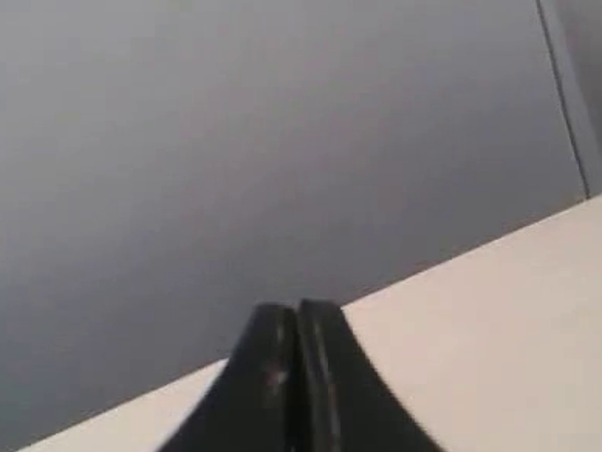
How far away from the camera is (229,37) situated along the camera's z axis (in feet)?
2.730

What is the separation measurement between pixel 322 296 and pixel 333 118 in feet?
0.740

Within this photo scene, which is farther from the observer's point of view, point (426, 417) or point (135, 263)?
point (135, 263)

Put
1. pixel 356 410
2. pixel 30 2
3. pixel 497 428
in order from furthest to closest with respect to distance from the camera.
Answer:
pixel 30 2 > pixel 497 428 > pixel 356 410

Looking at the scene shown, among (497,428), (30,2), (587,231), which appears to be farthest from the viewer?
(30,2)

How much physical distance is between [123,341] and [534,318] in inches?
20.20

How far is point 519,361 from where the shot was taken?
1.802 feet

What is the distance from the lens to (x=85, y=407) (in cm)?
93.5

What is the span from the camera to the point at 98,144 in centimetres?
84.0

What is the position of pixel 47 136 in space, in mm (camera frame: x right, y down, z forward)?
(-276, -97, 825)

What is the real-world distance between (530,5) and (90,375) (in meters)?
0.681

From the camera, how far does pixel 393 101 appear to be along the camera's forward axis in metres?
0.898

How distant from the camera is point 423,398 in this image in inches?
21.78

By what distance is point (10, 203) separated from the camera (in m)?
0.841

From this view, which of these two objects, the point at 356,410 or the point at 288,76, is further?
the point at 288,76

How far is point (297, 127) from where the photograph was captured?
34.82 inches

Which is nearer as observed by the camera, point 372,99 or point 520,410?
point 520,410

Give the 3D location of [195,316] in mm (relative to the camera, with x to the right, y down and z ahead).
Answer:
(-126, 108, 932)

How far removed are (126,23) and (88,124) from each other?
0.386 ft

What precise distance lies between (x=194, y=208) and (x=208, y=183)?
3.4 cm

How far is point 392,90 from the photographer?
0.893 metres

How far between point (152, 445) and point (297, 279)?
1.148 ft

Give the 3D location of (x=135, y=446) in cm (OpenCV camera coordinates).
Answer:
(-13.4, 17.7, 64.2)
